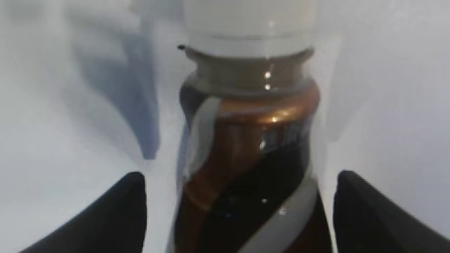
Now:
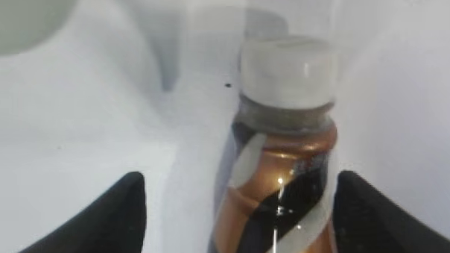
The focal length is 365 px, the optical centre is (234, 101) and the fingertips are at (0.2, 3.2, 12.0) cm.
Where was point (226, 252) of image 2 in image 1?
out of view
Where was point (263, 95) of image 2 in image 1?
[212, 42]
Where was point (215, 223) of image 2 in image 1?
[172, 223]
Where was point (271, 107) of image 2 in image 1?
[225, 58]
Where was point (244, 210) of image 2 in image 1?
[202, 204]
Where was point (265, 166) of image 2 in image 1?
[224, 143]
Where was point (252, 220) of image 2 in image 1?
[213, 216]
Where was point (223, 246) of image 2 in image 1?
[180, 251]
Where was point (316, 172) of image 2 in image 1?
[292, 147]
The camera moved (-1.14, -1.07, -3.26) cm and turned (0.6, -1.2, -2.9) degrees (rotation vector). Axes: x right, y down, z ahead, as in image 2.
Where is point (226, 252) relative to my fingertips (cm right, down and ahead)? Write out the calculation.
In image 1: out of view, so can't triangulate
Depth by eye ≈ 13.9 cm
Right of the camera = (x - centre x) × depth / focal length = (226 - 234) × 13.9 / 365 = -0.3 cm
Down from the camera = (y - centre y) × depth / focal length = (252 - 101) × 13.9 / 365 = 5.8 cm
From the fingertips = (right, down, depth) - fingertips = (-0.3, 5.8, 13.9) - (0.2, 3.2, 12.0) = (-0.5, 2.6, 1.9) cm
Would closing now pinch that exact spot? no
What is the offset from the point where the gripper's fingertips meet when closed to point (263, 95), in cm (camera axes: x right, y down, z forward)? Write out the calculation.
In image 1: (212, 42)
Lens distortion: small
Without the rotation = (212, 42) rotated by (-0.6, 1.2, 2.9) degrees = (223, 45)
Parallax in y = 45 - 95 = -50 px
Pixels from centre = 45 - 101 = -56 px
Depth = (focal length × move down - pixels from centre × move ahead) / parallax = (365 × (-1.07) - (-56) × (-3.26)) / (-50) = (-390.55 - 182.56) / (-50) = -573.11 / (-50) = 11.5 cm
Right of the camera = (x - centre x) × depth / focal length = (263 - 234) × 11.5 / 365 = 0.9 cm
Down from the camera = (y - centre y) × depth / focal length = (95 - 101) × 11.5 / 365 = -0.2 cm
From the fingertips = (right, down, depth) - fingertips = (0.9, -0.2, 11.5) - (0.2, 3.2, 12.0) = (0.7, -3.4, -0.5) cm
Would closing now pinch that exact spot? no
